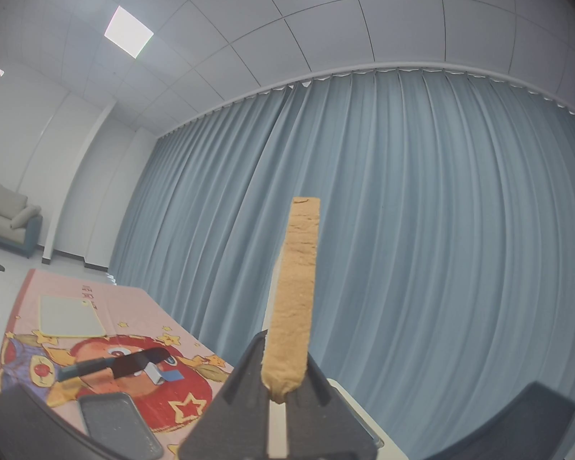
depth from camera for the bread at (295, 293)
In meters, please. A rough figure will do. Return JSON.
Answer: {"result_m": 0.07}
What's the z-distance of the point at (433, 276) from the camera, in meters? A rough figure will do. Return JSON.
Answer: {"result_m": 0.74}
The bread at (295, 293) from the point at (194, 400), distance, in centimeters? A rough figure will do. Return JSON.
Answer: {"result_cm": 45}
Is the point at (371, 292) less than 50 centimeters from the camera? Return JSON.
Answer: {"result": false}
